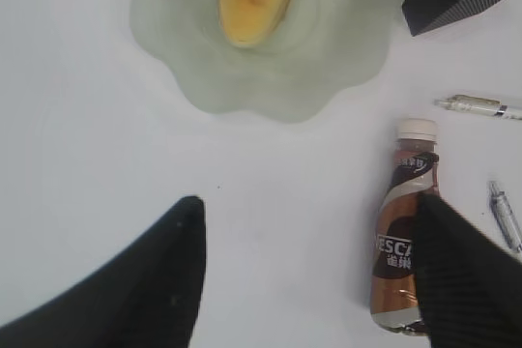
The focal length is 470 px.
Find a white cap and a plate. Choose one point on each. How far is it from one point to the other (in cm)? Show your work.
White cap: pixel (413, 129), depth ≈ 38.6 cm
Plate: pixel (327, 47), depth ≈ 42.0 cm
Gap across the image ≈ 9.8 cm
Depth gap = 42.0 − 38.6 = 3.4 cm
Distance = √(gap across the image² + depth gap²) = √(9.8² + 3.4²) = 10.4 cm
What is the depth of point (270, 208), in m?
0.408
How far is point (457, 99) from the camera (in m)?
0.425
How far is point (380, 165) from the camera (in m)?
0.421
